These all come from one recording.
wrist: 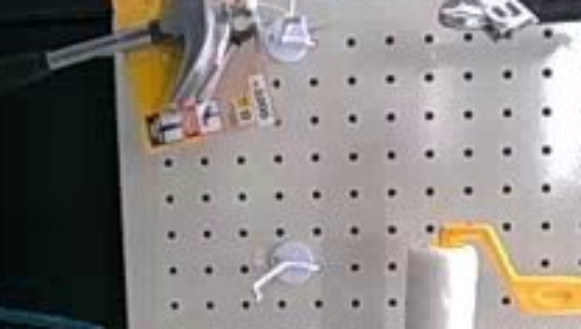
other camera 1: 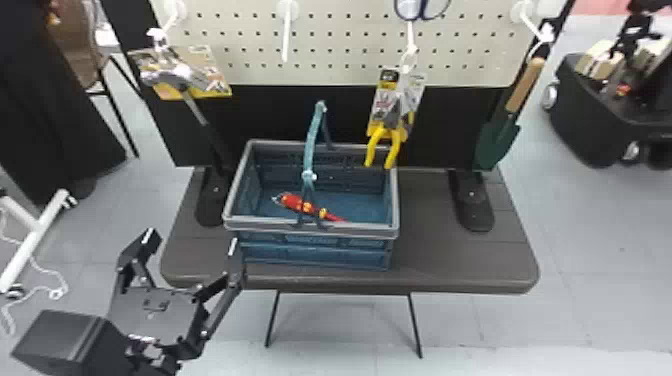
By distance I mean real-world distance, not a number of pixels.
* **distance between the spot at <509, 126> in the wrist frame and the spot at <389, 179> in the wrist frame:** 10.3 cm
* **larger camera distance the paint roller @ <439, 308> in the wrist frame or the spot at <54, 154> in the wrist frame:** The spot at <54, 154> in the wrist frame
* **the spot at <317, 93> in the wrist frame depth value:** 50.6 cm
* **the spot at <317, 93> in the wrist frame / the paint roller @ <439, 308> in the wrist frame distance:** 19.7 cm
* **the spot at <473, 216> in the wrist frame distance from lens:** 51.3 cm
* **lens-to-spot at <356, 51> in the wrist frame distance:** 50.5 cm
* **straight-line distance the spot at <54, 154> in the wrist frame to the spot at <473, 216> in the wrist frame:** 36.2 cm
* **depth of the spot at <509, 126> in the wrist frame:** 51.1 cm
